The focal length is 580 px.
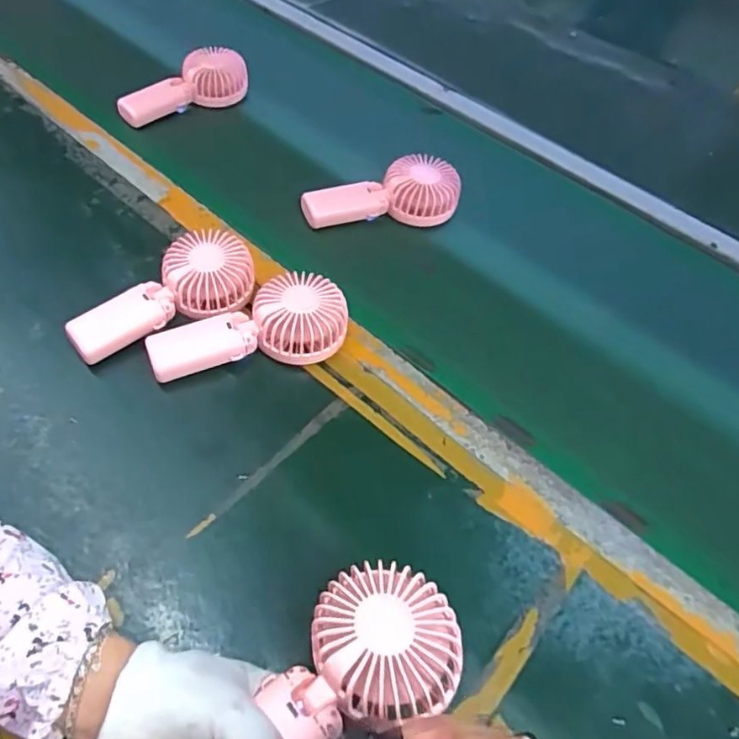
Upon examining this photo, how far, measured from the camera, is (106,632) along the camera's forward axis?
1.094ft

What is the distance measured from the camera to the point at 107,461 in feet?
1.455

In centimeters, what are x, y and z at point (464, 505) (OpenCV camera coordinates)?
(7.0, 10.8, 49.8)

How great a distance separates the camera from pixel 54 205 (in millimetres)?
569

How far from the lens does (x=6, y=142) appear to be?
0.597 m

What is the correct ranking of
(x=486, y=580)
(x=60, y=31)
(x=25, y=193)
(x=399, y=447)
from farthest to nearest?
1. (x=60, y=31)
2. (x=25, y=193)
3. (x=399, y=447)
4. (x=486, y=580)

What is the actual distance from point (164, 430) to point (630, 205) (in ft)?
2.096

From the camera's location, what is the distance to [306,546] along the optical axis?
1.468 feet

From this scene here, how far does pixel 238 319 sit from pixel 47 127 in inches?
15.25

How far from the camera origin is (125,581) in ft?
1.313

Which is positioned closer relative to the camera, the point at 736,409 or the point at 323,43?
the point at 736,409

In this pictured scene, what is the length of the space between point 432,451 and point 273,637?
0.200 metres

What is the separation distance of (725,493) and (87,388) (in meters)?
0.540

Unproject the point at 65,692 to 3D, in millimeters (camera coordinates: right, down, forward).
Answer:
(-170, 179, 308)

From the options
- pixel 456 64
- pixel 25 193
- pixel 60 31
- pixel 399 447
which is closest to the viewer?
pixel 399 447

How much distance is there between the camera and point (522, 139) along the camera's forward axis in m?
0.818

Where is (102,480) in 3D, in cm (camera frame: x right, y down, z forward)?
(-21.2, 8.8, 43.4)

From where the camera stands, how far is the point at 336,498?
18.67 inches

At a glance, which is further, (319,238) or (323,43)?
(323,43)

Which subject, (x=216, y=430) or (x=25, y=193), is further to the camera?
(x=25, y=193)

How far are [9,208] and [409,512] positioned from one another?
1.648 feet

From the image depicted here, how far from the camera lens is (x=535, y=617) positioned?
0.465 meters

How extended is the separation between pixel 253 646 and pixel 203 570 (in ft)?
0.204
